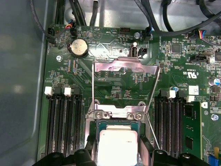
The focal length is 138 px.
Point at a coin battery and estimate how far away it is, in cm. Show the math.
Position in the image: (78, 46)
Edges: (73, 40), (84, 57)
Size in pixels = sqrt((84 - 73)^2 + (57 - 40)^2) = 20 px
True size ≈ 2.4 cm
Depth = focal length * true size / size in pixels = 138 * 2.4 / 20 = 16.6 cm
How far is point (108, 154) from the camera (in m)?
0.144
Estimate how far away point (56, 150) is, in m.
0.153
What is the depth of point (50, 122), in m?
0.155
